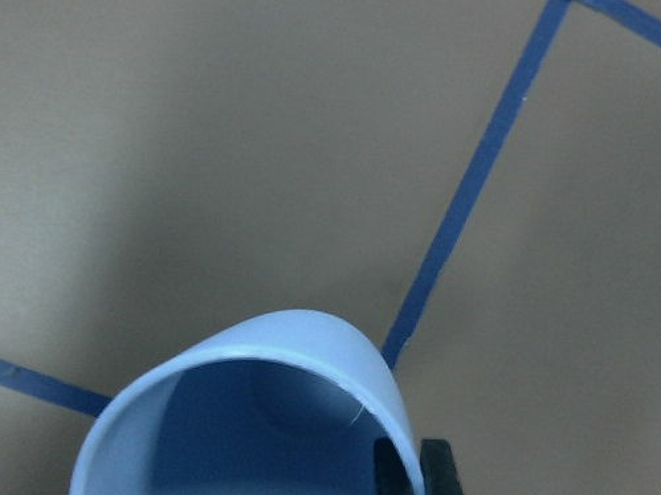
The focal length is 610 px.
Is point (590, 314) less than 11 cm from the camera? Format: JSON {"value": false}
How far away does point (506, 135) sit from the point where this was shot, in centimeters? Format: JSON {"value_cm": 26.1}
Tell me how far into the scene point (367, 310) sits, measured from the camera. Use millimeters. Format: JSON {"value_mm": 263}
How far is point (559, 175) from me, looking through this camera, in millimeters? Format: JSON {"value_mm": 264}
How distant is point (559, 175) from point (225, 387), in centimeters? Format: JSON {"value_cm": 16.6}
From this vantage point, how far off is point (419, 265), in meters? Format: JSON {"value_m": 0.263}
